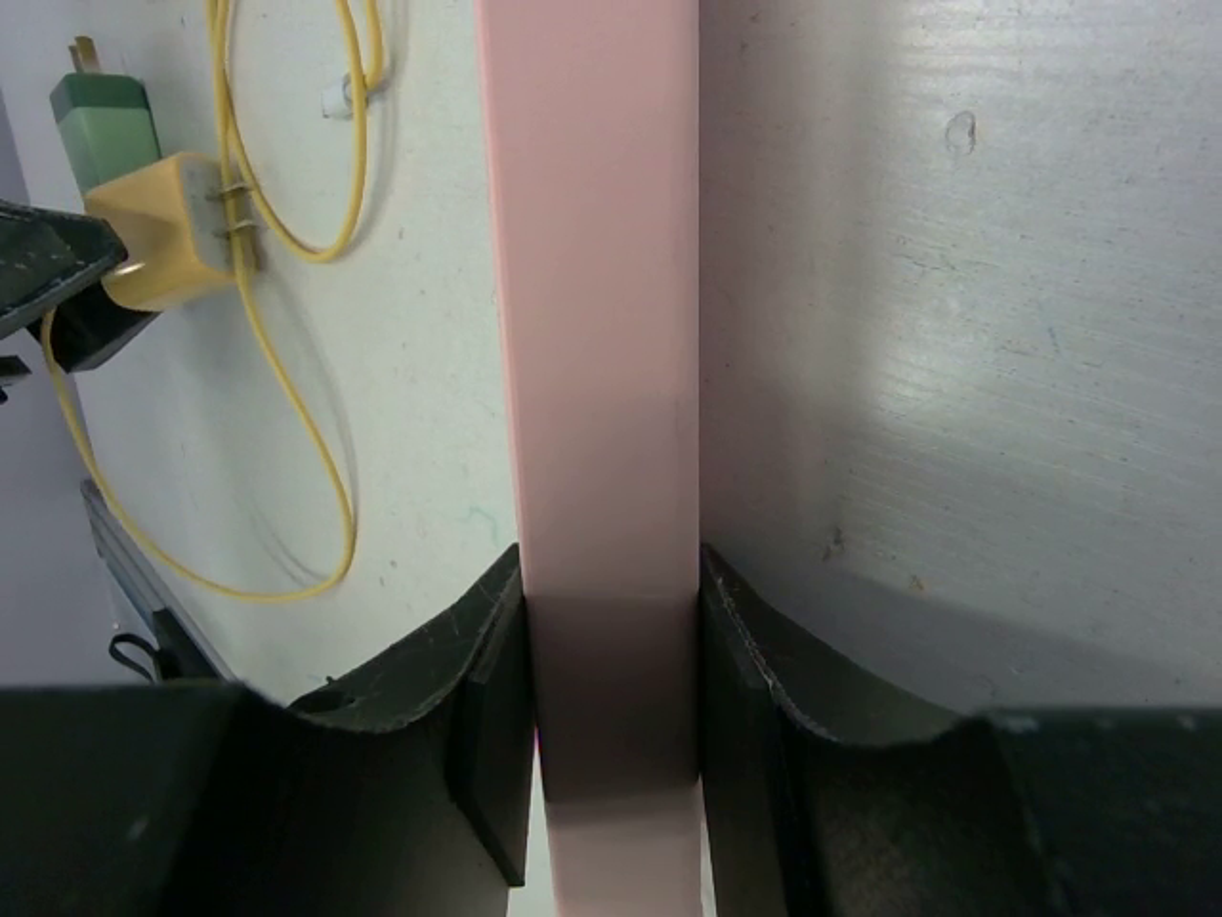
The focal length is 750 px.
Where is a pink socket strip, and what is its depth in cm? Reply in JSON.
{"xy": [587, 81], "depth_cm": 9.0}
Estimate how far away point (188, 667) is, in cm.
48.0
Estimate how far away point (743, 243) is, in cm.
11.8
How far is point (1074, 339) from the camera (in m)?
0.090
